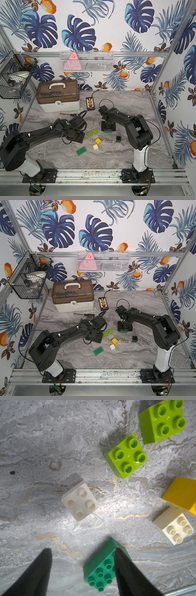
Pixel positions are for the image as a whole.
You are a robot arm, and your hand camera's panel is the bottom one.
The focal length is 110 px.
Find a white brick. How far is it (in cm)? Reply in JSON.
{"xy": [80, 500], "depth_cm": 11.8}
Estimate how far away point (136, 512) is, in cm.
15.2
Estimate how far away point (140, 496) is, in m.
0.146
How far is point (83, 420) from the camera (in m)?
0.119
